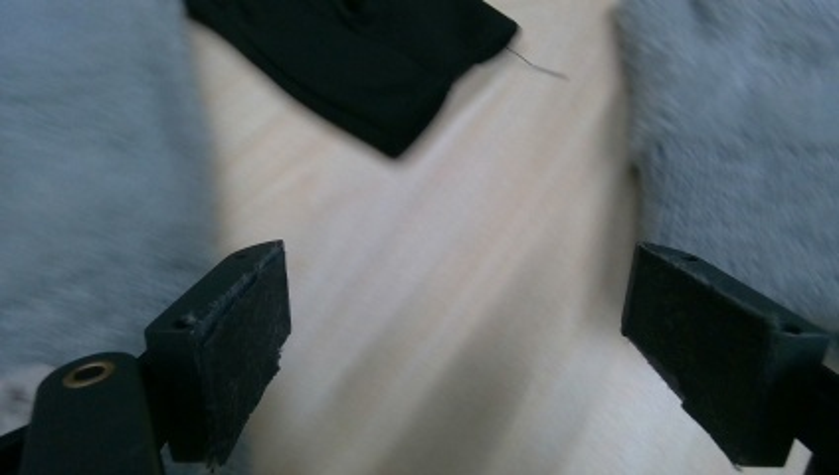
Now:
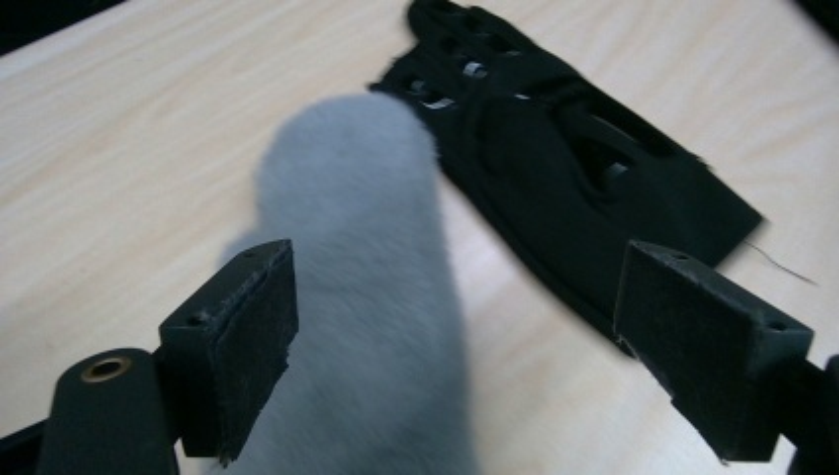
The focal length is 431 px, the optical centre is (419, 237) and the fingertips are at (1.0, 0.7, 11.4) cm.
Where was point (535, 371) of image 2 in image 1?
[299, 183]
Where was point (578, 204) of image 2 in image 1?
[334, 26]
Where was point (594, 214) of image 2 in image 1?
[351, 36]
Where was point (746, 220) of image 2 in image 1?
[505, 29]
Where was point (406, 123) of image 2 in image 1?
out of view
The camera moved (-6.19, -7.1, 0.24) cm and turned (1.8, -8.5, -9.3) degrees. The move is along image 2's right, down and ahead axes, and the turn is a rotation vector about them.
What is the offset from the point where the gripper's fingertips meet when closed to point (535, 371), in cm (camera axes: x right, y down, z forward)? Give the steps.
Match in image 1: (299, 183)
Lens distortion: small
Corrected for the turn = (299, 183) rotated by (-1.8, 8.5, 9.3) degrees = (374, 185)
Parallax in y = 185 - 371 = -186 px
Pixels from centre = 185 - 237 = -52 px
Depth = (focal length * move down - pixels from centre * move ahead) / parallax = (431 * (-7.1) - (-52) * 0.24) / (-186) = (-3060.1 - (-12.48)) / (-186) = -3047.62 / (-186) = 16.4 cm
Right of the camera = (x - centre x) * depth / focal length = (535 - 419) * 16.4 / 431 = 4.4 cm
Down from the camera = (y - centre y) * depth / focal length = (371 - 237) * 16.4 / 431 = 5.1 cm
From the fingertips = (right, down, depth) - fingertips = (4.4, 5.1, 16.4) - (1.0, 0.7, 11.4) = (3.4, 4.4, 5.0) cm
Between the fingers? no
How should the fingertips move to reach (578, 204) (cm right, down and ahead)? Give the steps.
Match in image 1: (334, 26)
Lens distortion: small
Corrected for the turn = (334, 26) rotated by (-1.8, 8.5, 9.3) degrees = (432, 39)
Parallax in y = 39 - 204 = -165 px
Pixels from centre = 39 - 237 = -198 px
Depth = (focal length * move down - pixels from centre * move ahead) / parallax = (431 * (-7.1) - (-198) * 0.24) / (-165) = (-3060.1 - (-47.52)) / (-165) = -3012.58 / (-165) = 18.3 cm
Right of the camera = (x - centre x) * depth / focal length = (578 - 419) * 18.3 / 431 = 6.8 cm
Down from the camera = (y - centre y) * depth / focal length = (204 - 237) * 18.3 / 431 = -1.4 cm
From the fingertips = (right, down, depth) - fingertips = (6.8, -1.4, 18.3) - (1.0, 0.7, 11.4) = (5.8, -2.1, 6.9) cm
Between the fingers? no
